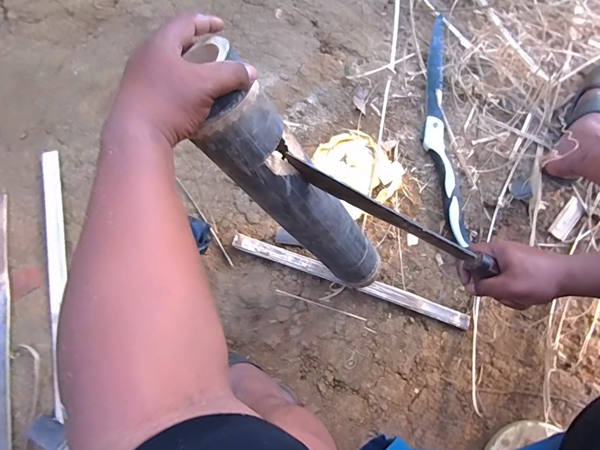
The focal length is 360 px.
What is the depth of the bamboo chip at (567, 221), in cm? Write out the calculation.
Endpoints: (579, 201), (554, 237)
Physical span ≈ 9.1 cm
Apparent span = √((579 - 554)² + (237 - 201)²) = 44 px
Depth = focal length · physical span / apparent span = 360 · 9.1 / 44 = 74.5 cm
